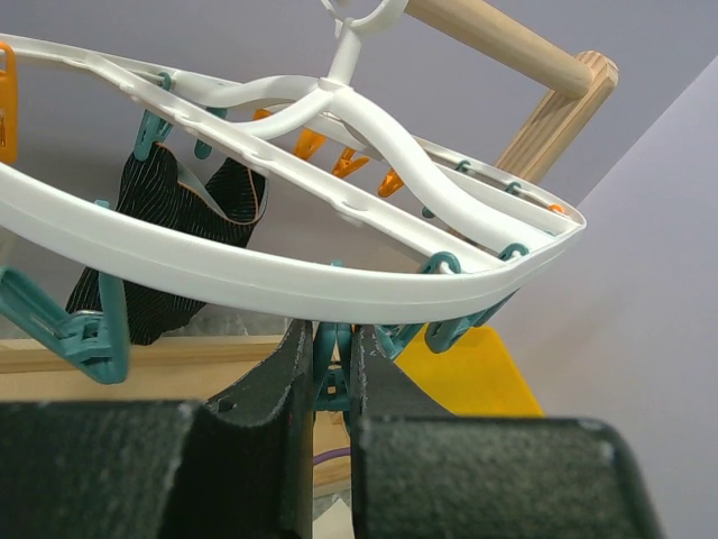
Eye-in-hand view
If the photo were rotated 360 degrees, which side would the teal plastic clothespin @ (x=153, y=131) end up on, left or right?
Left.
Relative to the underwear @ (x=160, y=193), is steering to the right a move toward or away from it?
Away from.
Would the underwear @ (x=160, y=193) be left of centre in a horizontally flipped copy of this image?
No.
